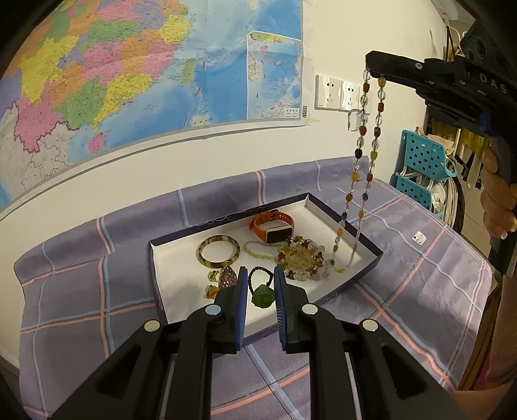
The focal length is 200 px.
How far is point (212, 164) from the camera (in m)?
0.366
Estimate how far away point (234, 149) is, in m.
0.370
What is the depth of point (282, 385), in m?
0.149
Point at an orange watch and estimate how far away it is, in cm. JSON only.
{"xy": [271, 235], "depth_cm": 29.9}
